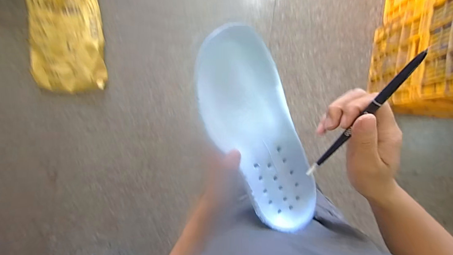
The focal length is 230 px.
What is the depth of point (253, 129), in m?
0.315
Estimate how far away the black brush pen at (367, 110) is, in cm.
22.7
